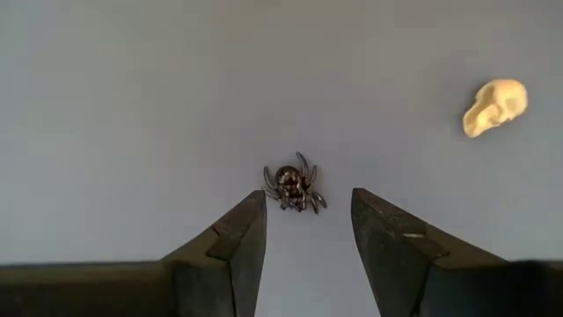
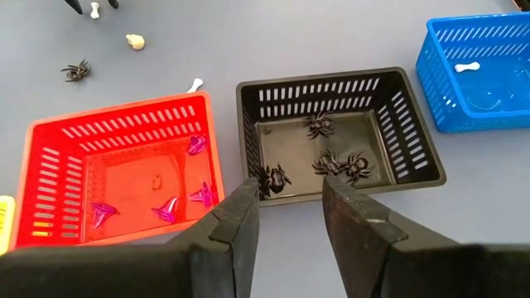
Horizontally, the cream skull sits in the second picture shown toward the left.
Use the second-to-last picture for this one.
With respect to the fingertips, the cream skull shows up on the right side of the frame.
